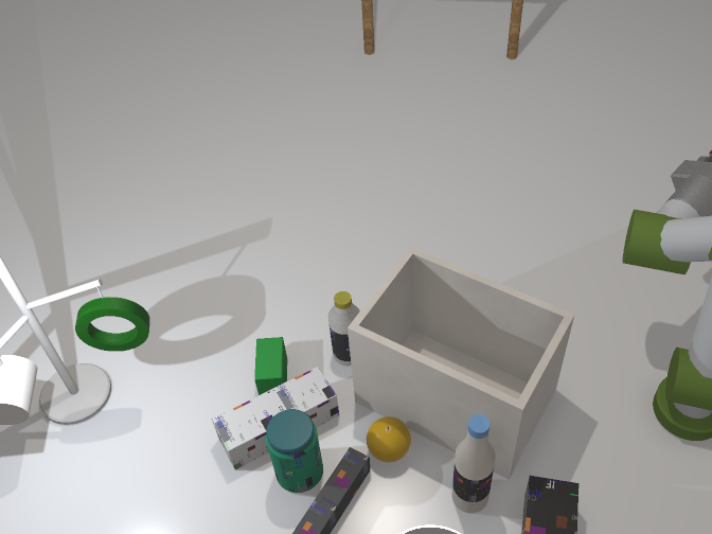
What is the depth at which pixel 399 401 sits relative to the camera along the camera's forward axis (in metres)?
1.315

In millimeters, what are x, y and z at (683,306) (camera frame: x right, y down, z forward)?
(637, 77, 1507)

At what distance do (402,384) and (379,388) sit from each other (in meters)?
0.064

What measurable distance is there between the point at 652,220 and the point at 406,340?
19.49 inches

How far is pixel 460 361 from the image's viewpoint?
1.449m

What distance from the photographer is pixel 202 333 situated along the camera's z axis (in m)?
1.531

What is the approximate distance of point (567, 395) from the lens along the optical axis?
1.392m

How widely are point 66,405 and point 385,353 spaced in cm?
60.0

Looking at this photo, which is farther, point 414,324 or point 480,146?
point 480,146

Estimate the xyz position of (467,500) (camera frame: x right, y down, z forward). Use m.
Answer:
(0.175, 0.365, 1.229)

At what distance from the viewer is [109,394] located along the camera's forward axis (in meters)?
1.444

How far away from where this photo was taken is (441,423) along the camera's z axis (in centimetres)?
128.9

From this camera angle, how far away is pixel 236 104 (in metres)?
2.001

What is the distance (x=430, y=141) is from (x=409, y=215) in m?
0.253

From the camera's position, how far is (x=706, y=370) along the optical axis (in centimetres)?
123.7

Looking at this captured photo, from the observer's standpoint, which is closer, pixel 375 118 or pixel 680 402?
pixel 680 402

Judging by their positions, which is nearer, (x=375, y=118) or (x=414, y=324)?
(x=414, y=324)

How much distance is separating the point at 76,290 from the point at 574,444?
2.784ft

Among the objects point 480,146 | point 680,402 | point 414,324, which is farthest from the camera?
point 480,146

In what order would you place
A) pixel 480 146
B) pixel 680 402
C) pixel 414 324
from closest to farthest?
pixel 680 402 < pixel 414 324 < pixel 480 146

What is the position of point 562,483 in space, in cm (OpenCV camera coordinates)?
(31.8, 33.5, 120.7)

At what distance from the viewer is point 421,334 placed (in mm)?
1496

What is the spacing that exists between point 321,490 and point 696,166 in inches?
33.18
